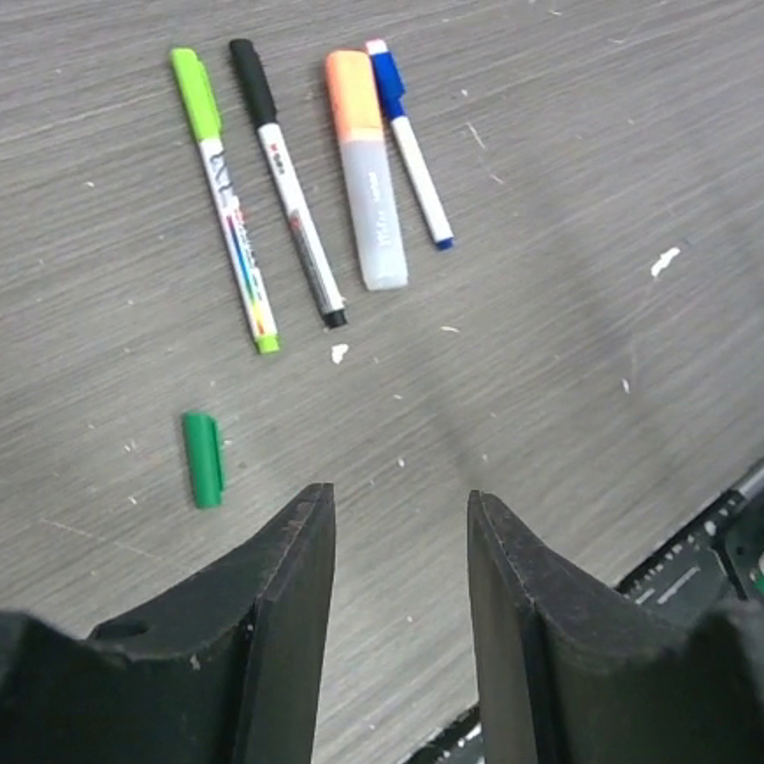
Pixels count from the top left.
Prompt: Is the gripper's horizontal pixel coordinate larger or smaller than the green-ended pen @ (190, 72)'s, when x is measured from the left edge of the camera image?
Response: Larger.

Prompt: For the green-ended pen @ (190, 72) to have a larger x coordinate than the blue-ended pen @ (390, 86), which way must the x-axis increase across the image: left or right?
Response: Left.

Prompt: If I flick the white pen @ (245, 60) sideways toward whichever left-or-right border of the image is farthest, does it go left or right?
Response: Right.

Prompt: Tracing a straight line with your finger from the blue-ended pen @ (390, 86) toward the white pen @ (245, 60), do you move left or right?
Response: Left.

